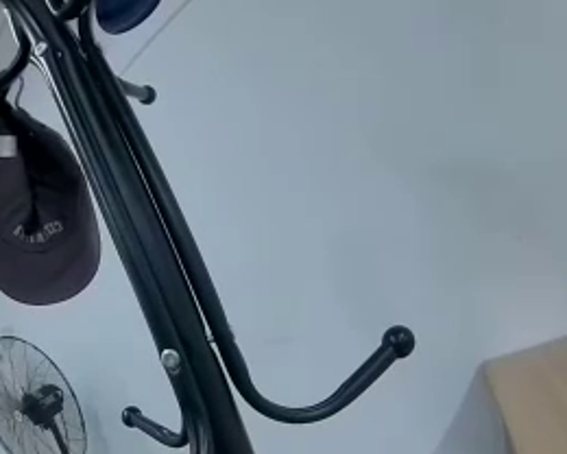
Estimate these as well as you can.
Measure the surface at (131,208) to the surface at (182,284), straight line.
~0.059 metres.
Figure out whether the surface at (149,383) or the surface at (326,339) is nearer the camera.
The surface at (326,339).
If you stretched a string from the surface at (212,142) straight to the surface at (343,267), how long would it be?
~0.567 metres.
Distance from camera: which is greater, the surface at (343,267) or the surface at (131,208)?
The surface at (343,267).
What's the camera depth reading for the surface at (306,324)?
~1.018 metres.
